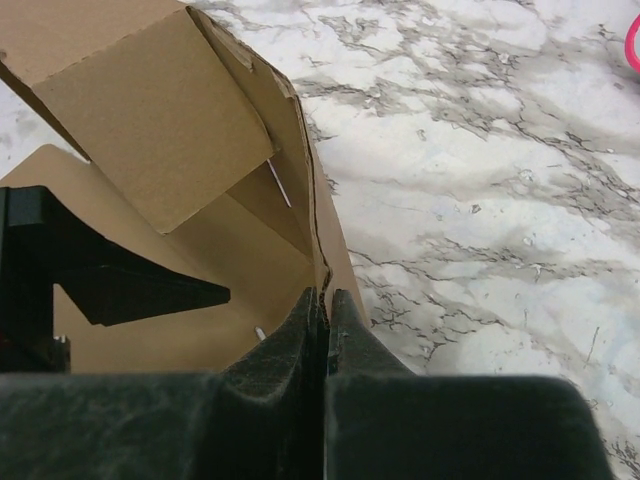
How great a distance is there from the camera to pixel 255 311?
11.90 inches

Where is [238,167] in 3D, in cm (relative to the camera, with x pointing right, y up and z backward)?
(-3.0, 2.7, -16.2)

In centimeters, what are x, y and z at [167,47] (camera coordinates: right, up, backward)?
(-5.1, 6.4, -14.8)

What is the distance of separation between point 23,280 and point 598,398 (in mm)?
281

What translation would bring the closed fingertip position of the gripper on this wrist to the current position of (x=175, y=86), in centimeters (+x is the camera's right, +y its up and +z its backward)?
(-5.3, 7.2, -0.2)

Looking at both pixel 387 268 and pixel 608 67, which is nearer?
pixel 387 268

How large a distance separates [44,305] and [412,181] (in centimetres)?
23.8

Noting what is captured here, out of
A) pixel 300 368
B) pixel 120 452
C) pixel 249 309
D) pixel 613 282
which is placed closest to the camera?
pixel 120 452

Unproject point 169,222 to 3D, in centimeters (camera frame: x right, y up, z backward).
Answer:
(-5.2, 0.6, -15.3)

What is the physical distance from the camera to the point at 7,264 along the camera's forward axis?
0.167 metres

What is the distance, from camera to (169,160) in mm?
152

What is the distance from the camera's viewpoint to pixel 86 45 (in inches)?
5.59

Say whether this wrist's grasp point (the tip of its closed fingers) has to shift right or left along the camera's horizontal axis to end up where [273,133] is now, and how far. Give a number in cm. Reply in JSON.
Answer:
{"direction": "left", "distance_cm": 2.1}

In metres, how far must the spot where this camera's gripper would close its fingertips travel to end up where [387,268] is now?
0.150

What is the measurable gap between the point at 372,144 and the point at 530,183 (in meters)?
0.123

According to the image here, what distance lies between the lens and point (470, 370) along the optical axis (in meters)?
0.249

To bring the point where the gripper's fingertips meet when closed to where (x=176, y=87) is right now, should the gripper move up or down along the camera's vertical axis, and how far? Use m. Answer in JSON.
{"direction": "up", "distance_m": 0.072}

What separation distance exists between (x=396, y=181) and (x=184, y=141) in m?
0.200

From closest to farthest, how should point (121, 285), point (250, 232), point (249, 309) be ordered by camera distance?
1. point (121, 285)
2. point (249, 309)
3. point (250, 232)

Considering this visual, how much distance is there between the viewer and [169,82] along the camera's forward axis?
150mm

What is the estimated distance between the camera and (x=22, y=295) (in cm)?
17.4

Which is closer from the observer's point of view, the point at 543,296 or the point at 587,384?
the point at 587,384

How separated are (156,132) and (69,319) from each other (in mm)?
250

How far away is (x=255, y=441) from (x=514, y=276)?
256 millimetres

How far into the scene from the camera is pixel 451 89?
35.3 cm

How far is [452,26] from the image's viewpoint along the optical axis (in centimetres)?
38.8
